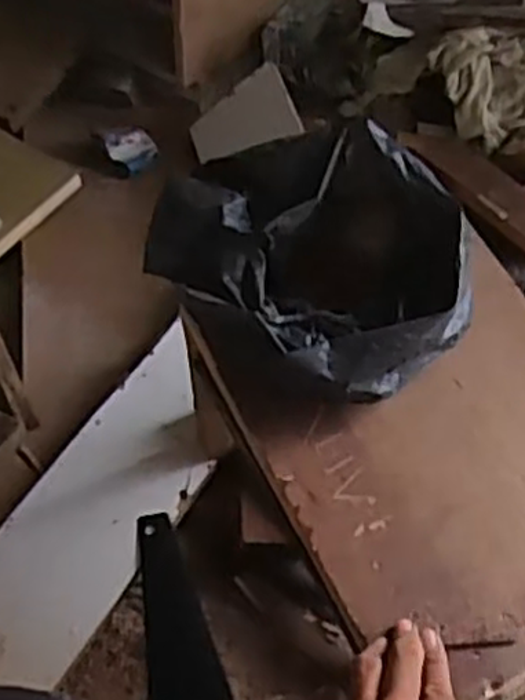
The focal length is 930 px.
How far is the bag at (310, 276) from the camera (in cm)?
61.8
